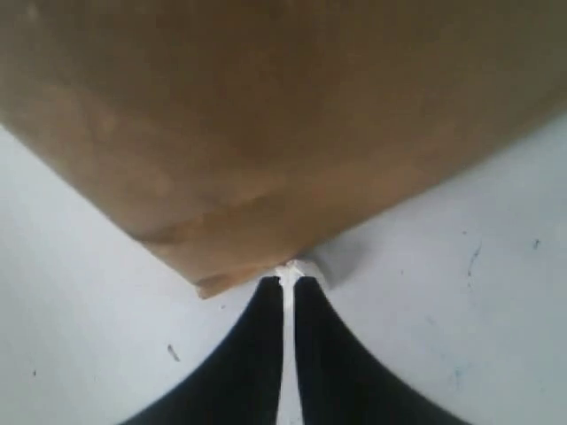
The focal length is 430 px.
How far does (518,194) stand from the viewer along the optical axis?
18.3cm

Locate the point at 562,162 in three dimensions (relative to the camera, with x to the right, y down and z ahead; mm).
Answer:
(118, -13, 186)

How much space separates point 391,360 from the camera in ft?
0.537

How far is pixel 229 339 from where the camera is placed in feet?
0.276

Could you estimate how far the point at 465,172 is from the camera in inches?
7.42

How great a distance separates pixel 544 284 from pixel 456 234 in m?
0.036

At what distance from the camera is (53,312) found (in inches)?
7.24

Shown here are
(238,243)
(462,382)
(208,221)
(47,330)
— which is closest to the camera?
(208,221)

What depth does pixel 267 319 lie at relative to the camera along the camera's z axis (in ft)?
0.300

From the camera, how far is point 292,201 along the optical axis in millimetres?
119

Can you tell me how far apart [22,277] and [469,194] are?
195mm

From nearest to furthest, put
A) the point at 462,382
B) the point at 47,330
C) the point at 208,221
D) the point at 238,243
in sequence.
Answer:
the point at 208,221, the point at 238,243, the point at 462,382, the point at 47,330

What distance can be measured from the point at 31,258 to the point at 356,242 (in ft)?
0.466

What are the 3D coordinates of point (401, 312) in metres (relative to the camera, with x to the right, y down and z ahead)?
(0.046, 0.047, 0.170)

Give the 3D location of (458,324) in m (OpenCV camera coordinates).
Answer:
(0.067, 0.050, 0.166)

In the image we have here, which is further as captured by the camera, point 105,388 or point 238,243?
point 105,388

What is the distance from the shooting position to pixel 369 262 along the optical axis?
0.584ft

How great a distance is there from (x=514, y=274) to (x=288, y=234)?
0.308 feet

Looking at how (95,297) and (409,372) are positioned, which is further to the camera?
(95,297)

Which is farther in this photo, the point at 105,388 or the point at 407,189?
the point at 105,388

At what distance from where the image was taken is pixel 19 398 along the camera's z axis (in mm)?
173

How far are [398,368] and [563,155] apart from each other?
0.374ft
